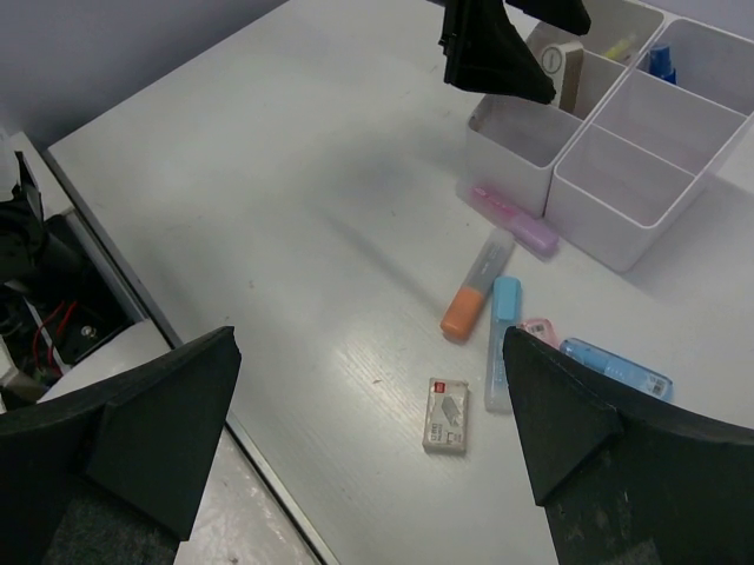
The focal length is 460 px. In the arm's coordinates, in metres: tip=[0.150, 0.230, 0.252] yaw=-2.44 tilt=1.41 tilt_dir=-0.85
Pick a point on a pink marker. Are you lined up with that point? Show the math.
Pink marker: pixel (533, 232)
Going straight down, the gripper lands at: (429, 463)
Offset right in the picture ≈ 0.104 m
Offset up in the picture ≈ 0.195 m
Picture right, in the arm's axes = (cos(yaw), sin(yaw)) = (cos(-2.44), sin(-2.44)) = (-0.764, -0.645)
Picture up, in the arm's axes = (-sin(yaw), cos(yaw)) = (0.645, -0.764)
Move = offset right * picture right + offset up * picture up = 0.104 * (-0.764, -0.645) + 0.195 * (0.645, -0.764) = (0.046, -0.216) m
Target = tip + move = (0.150, 0.230) + (0.046, -0.216) = (0.196, 0.014) m
Length of the move = sqrt(0.046^2 + (-0.216)^2) = 0.221 m
Lined up (within 0.02 m)? 0.221 >= 0.02, so no
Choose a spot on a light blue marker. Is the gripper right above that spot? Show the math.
Light blue marker: pixel (507, 293)
Going straight down, the gripper lands at: (429, 463)
Offset right in the picture ≈ 0.073 m
Offset up in the picture ≈ 0.133 m
Picture right, in the arm's axes = (cos(yaw), sin(yaw)) = (cos(-2.44), sin(-2.44)) = (-0.764, -0.645)
Picture up, in the arm's axes = (-sin(yaw), cos(yaw)) = (0.645, -0.764)
Move = offset right * picture right + offset up * picture up = 0.073 * (-0.764, -0.645) + 0.133 * (0.645, -0.764) = (0.030, -0.149) m
Target = tip + move = (0.150, 0.230) + (0.030, -0.149) = (0.180, 0.081) m
Length of the move = sqrt(0.030^2 + (-0.149)^2) = 0.152 m
Lined up (within 0.02 m)? 0.152 >= 0.02, so no
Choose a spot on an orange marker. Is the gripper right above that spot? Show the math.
Orange marker: pixel (464, 311)
Going straight down, the gripper lands at: (429, 463)
Offset right in the picture ≈ 0.036 m
Offset up in the picture ≈ 0.119 m
Picture right, in the arm's axes = (cos(yaw), sin(yaw)) = (cos(-2.44), sin(-2.44)) = (-0.764, -0.645)
Picture up, in the arm's axes = (-sin(yaw), cos(yaw)) = (0.645, -0.764)
Move = offset right * picture right + offset up * picture up = 0.036 * (-0.764, -0.645) + 0.119 * (0.645, -0.764) = (0.049, -0.114) m
Target = tip + move = (0.150, 0.230) + (0.049, -0.114) = (0.199, 0.116) m
Length of the move = sqrt(0.049^2 + (-0.114)^2) = 0.124 m
Lined up (within 0.02 m)? 0.124 >= 0.02, so no
